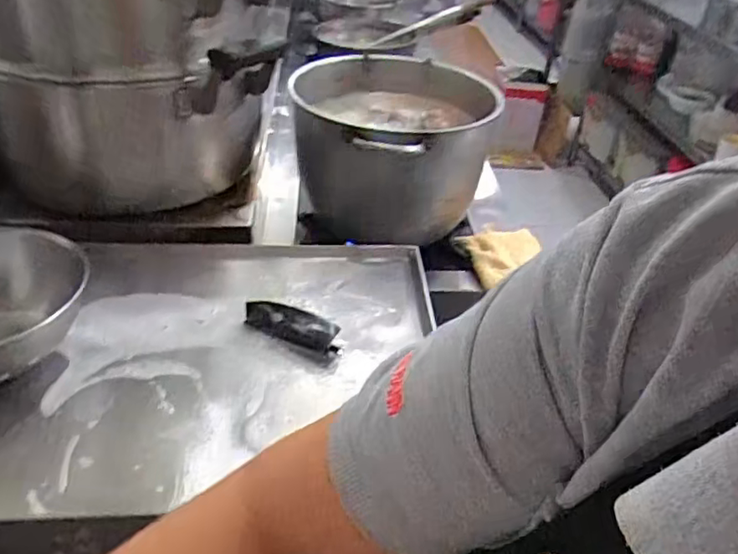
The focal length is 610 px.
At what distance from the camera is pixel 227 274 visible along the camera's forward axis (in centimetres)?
78.3

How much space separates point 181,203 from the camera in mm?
853

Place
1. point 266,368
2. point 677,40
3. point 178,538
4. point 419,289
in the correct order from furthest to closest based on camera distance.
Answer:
1. point 677,40
2. point 419,289
3. point 266,368
4. point 178,538

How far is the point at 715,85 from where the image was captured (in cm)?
247.6

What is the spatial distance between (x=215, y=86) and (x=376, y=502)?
0.614 m

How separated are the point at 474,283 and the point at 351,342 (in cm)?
31.0

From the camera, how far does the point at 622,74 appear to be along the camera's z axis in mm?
2474

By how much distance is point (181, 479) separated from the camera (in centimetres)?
53.1

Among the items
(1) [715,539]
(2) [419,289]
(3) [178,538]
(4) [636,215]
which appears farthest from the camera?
(2) [419,289]

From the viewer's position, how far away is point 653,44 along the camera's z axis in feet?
8.188

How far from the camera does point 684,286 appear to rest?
0.187 meters

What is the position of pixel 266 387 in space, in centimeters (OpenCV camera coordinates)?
(-10.5, 11.4, 62.3)

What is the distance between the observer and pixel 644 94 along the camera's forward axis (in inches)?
94.42

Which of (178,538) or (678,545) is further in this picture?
(178,538)

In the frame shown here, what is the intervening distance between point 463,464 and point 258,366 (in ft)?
1.470

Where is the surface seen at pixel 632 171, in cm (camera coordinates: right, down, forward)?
(101.9, -41.0, 235.7)

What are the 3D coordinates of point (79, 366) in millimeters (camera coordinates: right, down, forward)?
(-305, 95, 640)

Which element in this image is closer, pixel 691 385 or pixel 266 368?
pixel 691 385

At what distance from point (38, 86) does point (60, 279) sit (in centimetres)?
21.4

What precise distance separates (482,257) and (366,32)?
1019 mm

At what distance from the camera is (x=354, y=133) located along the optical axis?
2.667ft

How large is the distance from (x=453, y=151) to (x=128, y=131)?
0.425 meters

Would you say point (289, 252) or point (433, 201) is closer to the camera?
point (289, 252)
